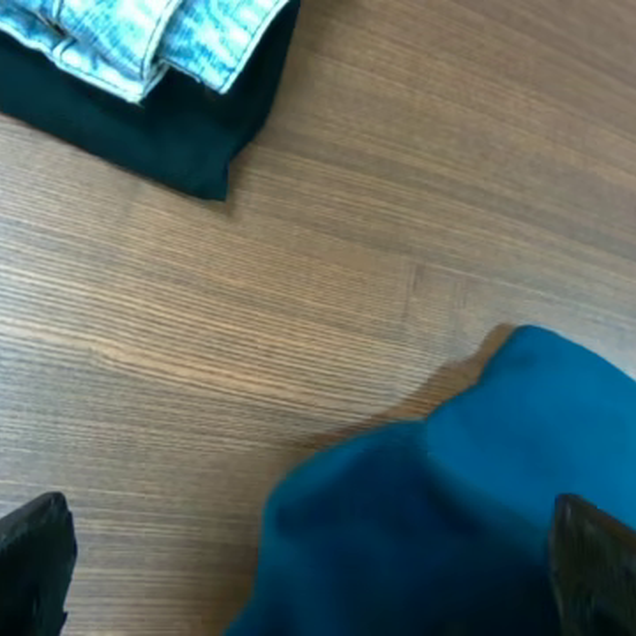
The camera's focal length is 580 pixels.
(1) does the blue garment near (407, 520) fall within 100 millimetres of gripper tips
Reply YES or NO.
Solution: NO
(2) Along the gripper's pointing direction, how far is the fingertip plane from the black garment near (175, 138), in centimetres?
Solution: 21.9 centimetres
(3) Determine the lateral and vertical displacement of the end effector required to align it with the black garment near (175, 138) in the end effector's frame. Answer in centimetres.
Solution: left by 6.8 centimetres, then up by 2.9 centimetres
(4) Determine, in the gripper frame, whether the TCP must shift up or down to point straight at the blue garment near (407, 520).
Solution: down
